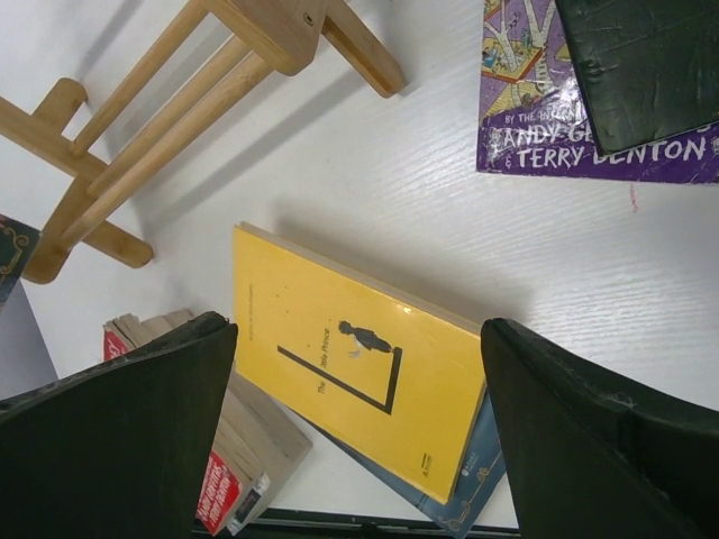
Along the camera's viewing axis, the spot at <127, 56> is 18 inches out.
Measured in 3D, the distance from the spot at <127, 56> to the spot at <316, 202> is 10 inches.
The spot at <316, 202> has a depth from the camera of 15 inches.
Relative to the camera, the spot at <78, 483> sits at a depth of 3 inches.
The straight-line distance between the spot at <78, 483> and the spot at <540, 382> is 3 inches.
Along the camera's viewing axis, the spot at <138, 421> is 3 inches out.
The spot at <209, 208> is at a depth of 18 inches.
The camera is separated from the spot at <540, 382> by 4 inches.
